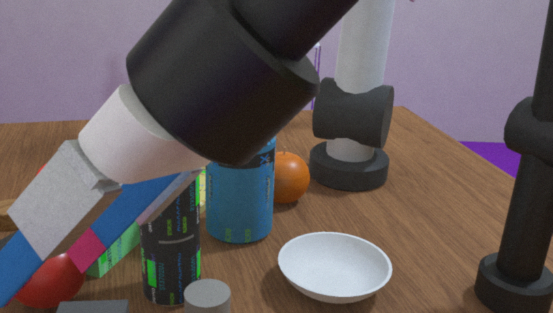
1. Quick one: depth of the bowl at pixel (334, 267)?
Options: 21.9 inches | 35.9 inches
21.9 inches
2. Depth estimate for pixel (240, 156), please.
Options: 9.0 inches | 15.0 inches
9.0 inches
3. How far does the camera sit from pixel (332, 0)?
Options: 2.3 inches | 8.2 inches | 4.3 inches
8.2 inches
4. Would you say pixel (534, 256) sits under 24 inches away from the camera?
Options: Yes | No
Yes
5. So how far away from us is pixel (261, 225) in this picture?
Options: 5.6 inches | 2.7 inches | 11.4 inches | 23.2 inches
23.2 inches
6. Work out how far pixel (407, 242) is from the camera's viewpoint.
Options: 24.2 inches | 35.4 inches
24.2 inches
7. In this picture, how far from the camera is pixel (503, 265)?
Options: 2.3 inches | 9.7 inches | 4.8 inches | 19.7 inches
19.7 inches
8. Could you work out the distance between pixel (332, 0) and the bowl at pixel (334, 267)?
Options: 8.8 inches | 15.4 inches
15.4 inches
